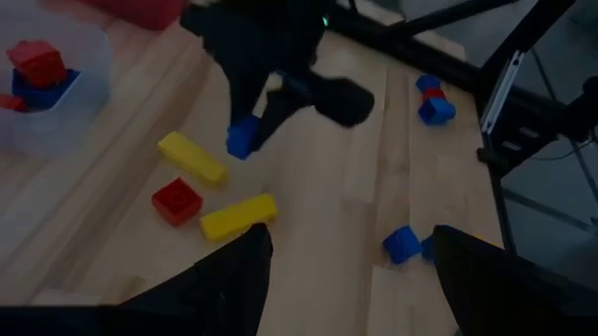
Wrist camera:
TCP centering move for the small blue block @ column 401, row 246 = Right 7 cm, down 13 cm.
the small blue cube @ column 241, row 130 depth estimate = 32 cm.
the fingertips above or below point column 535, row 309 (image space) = Above.
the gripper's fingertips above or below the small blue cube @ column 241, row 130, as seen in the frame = Below.
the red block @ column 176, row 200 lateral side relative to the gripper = Left.
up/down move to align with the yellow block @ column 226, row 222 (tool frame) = Down 9 cm.
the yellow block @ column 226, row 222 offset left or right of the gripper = Left 11 cm.
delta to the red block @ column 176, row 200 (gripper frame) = Left 15 cm, down 6 cm, forward 18 cm.
